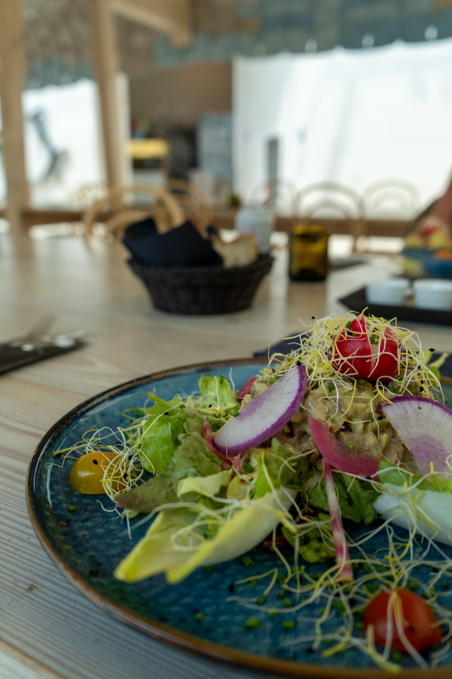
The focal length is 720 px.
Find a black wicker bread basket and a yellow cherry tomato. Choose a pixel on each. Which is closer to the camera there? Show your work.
Black wicker bread basket: at (202, 287), depth ≈ 83.8 cm
Yellow cherry tomato: at (93, 473), depth ≈ 39.9 cm
Depths: 39.9 < 83.8
Closer to the camera: yellow cherry tomato
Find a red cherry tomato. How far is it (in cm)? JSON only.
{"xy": [411, 620], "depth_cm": 30.3}
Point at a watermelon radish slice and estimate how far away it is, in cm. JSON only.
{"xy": [264, 414], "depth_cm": 38.2}
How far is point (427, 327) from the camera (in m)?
0.82
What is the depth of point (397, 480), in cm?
36.7
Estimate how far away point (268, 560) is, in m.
0.35
